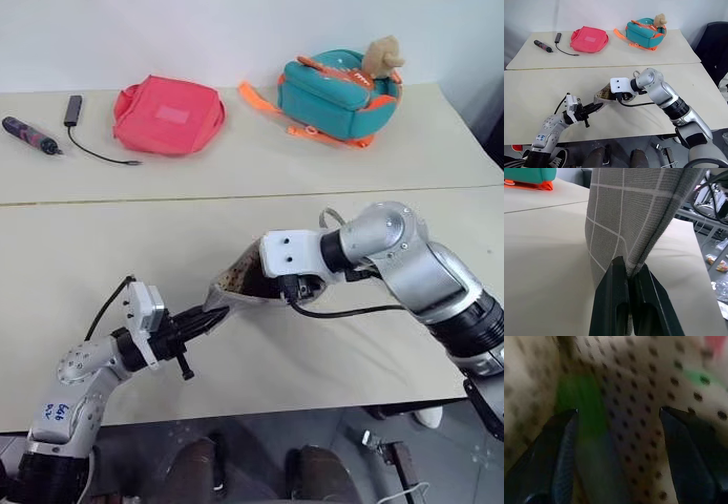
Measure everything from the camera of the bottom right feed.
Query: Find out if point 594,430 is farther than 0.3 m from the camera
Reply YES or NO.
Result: NO
